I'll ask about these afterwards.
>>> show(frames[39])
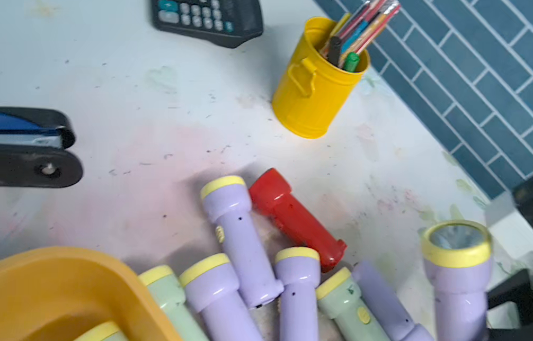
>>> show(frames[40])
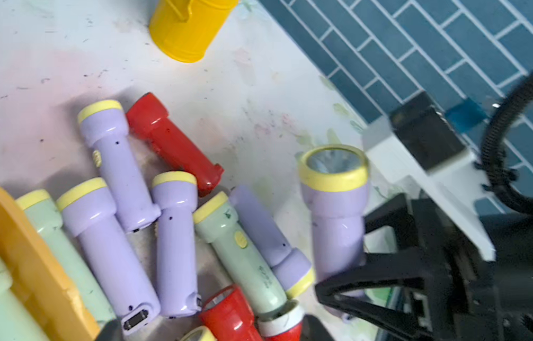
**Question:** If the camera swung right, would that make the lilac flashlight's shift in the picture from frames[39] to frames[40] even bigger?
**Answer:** yes

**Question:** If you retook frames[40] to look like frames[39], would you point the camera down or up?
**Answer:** up

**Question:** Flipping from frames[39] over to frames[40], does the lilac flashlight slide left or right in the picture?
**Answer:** left

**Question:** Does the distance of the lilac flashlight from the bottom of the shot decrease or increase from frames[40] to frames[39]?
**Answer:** decrease

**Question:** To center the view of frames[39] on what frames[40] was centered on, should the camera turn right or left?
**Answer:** right

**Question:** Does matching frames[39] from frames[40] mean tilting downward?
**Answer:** no

